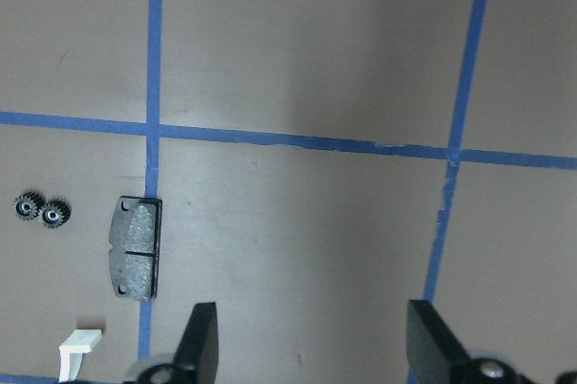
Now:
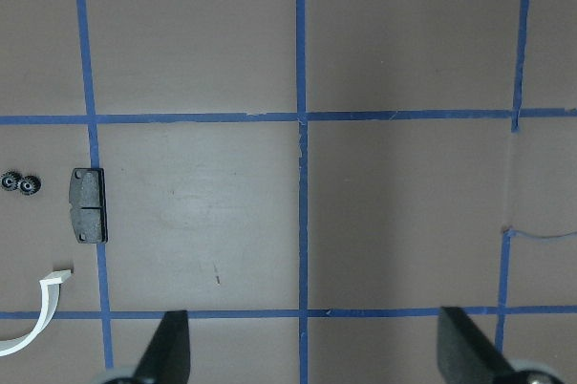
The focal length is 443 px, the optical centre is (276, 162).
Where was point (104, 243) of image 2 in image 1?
[152, 299]
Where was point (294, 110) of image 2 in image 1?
[444, 144]
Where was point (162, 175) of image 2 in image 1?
[244, 216]
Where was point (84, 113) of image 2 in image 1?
[143, 120]
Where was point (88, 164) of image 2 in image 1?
[141, 192]
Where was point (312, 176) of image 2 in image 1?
[452, 237]
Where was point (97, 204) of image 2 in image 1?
[150, 250]
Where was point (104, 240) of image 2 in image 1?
[152, 296]
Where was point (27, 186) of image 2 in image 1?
[51, 216]
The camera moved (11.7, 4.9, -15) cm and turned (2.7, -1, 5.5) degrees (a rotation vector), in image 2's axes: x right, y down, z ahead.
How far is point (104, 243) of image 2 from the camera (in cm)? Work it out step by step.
Same point in image 1: (152, 299)
Lens distortion: small
Corrected for the turn = (152, 299) rotated by (-2.7, 1, -5.5) degrees = (173, 333)
Shift in y = 333 − 243 = 90 px
Pixels from centre = 333 − 162 = 171 px
Depth = (focal length × move down − pixels from centre × move ahead) / shift = (443 × 4.9 − 171 × (-15)) / 90 = (2170.7 − (-2565)) / 90 = 4735.7 / 90 = 52.6 cm
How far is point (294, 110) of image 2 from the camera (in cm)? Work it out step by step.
Same point in image 1: (444, 144)
Lens distortion: small
Corrected for the turn = (444, 144) rotated by (-2.7, 1, -5.5) degrees = (451, 148)
Shift in x = 451 − 294 = 157 px
Pixels from centre = 451 − 276 = 175 px
Depth = (focal length × move right − pixels from centre × move ahead) / shift = (443 × 11.7 − 175 × (-15)) / 157 = (5183.1 − (-2625)) / 157 = 7808.1 / 157 = 49.7 cm
